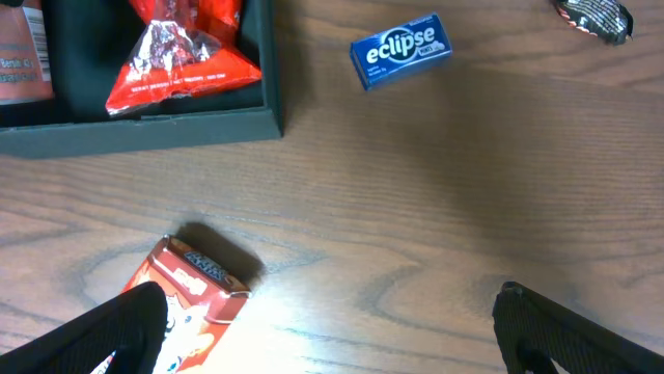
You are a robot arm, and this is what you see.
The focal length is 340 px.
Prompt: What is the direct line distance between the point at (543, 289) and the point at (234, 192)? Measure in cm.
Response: 27.2 cm

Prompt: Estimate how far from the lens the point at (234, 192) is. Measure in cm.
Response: 27.7 cm

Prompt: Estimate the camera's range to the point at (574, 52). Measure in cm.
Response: 30.7 cm

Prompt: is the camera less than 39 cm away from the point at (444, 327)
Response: yes

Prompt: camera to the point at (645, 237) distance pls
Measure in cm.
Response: 29.3 cm

